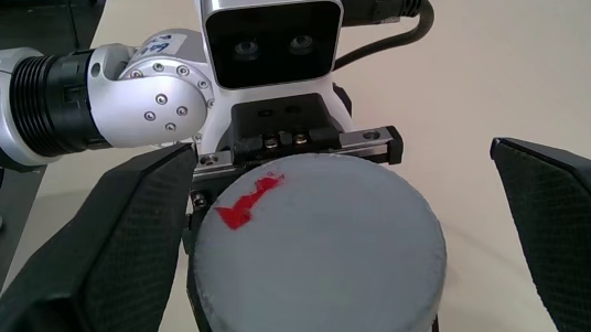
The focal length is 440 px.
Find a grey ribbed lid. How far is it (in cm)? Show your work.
Location: (321, 290)
Endpoints: (194, 268), (444, 268)
Size in the image = 444 - 194 = 250 px
Real size: about 4.4 cm
Depth = focal length * real size / size in the image = 440 * 4.4 / 250 = 7.7 cm
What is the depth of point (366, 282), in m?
0.07
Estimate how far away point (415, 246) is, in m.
0.08
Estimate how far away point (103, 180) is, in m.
0.07
